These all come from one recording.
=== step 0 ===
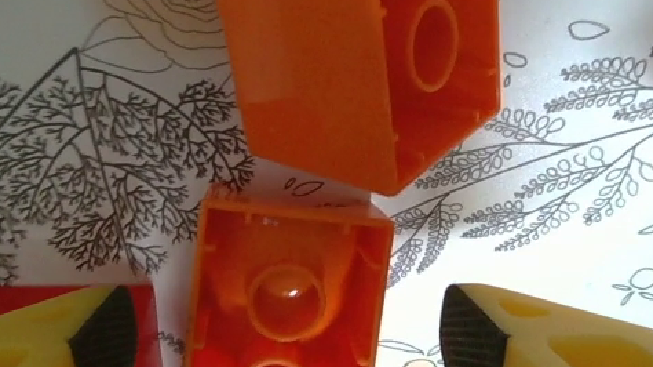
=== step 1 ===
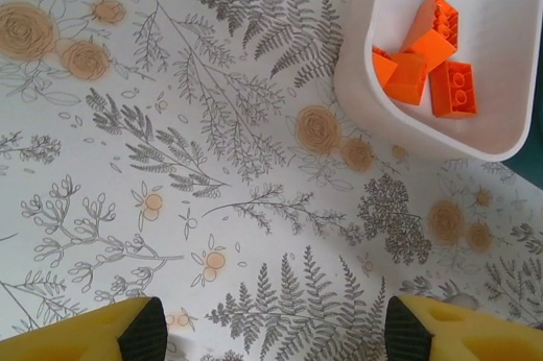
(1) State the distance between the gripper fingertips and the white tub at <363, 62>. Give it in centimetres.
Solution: 22 cm
